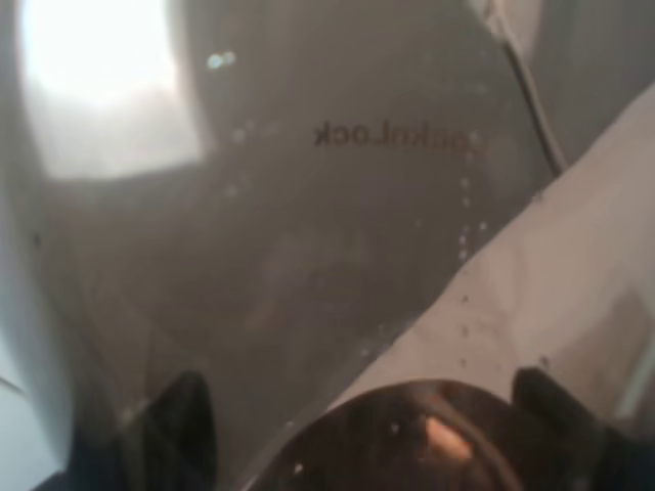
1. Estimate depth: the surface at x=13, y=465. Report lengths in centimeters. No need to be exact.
41 centimeters.
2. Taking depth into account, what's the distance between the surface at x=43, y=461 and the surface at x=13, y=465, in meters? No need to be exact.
I'd say 0.02 meters.
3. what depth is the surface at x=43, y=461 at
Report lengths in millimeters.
Maybe 410 millimeters.
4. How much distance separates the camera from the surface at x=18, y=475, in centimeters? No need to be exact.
Somewhere near 41 centimeters.
